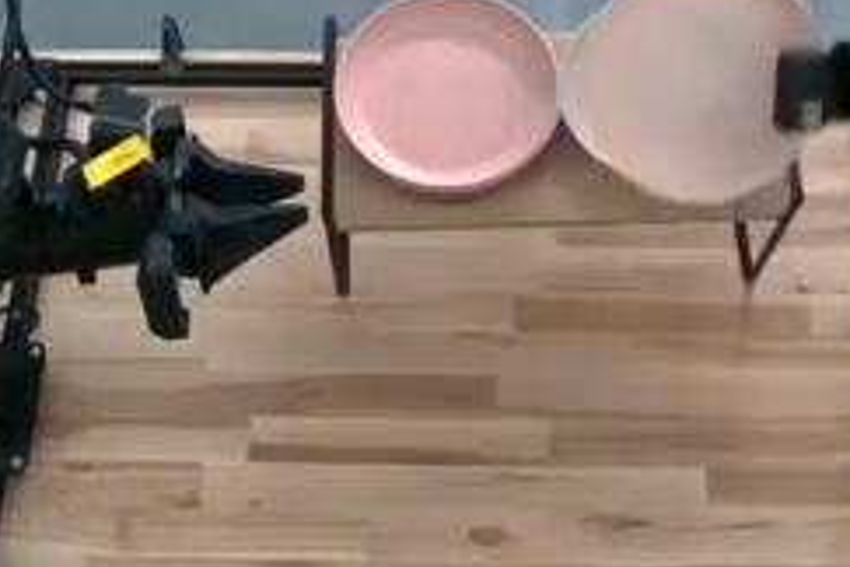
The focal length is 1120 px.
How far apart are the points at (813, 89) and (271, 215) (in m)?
0.37
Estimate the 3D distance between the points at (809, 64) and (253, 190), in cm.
37.6
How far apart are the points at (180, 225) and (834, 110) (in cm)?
44.0
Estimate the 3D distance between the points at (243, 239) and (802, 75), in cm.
38.2
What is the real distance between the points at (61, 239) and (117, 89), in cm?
9.6
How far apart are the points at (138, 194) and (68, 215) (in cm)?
4.2
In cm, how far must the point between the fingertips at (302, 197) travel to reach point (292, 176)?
1.8
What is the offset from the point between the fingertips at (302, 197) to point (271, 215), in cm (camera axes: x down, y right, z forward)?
1.2, -1.6, -2.5
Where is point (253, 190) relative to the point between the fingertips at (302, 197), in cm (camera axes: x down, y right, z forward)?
-0.5, -3.3, 1.2
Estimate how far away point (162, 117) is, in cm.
73.4
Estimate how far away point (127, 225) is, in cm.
67.3
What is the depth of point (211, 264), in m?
0.69
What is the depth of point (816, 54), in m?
0.74
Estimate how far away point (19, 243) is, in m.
0.67
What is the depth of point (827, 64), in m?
0.74
